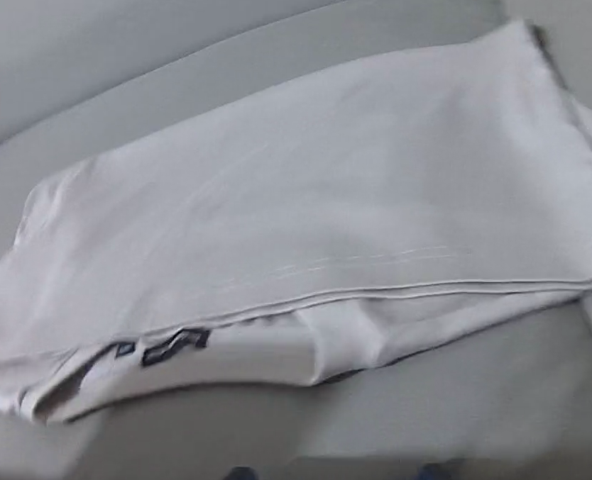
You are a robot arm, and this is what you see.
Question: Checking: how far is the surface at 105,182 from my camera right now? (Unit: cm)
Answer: Roughly 39.9 centimeters

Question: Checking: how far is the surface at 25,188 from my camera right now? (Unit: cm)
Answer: Roughly 50.0 centimeters

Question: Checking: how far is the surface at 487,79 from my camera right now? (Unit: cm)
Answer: Roughly 31.5 centimeters

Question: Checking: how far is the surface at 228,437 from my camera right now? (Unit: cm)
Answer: Roughly 18.6 centimeters

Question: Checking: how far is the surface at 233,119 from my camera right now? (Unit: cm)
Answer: Roughly 38.9 centimeters

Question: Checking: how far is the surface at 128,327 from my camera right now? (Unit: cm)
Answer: Roughly 24.6 centimeters

